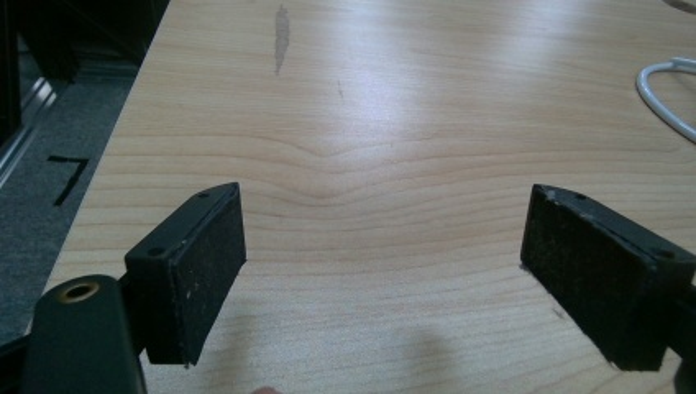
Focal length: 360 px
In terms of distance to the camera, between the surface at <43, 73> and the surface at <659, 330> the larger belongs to the surface at <43, 73>.
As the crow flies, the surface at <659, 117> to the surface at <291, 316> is 27.0 centimetres.
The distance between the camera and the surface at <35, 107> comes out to 117.3 centimetres.
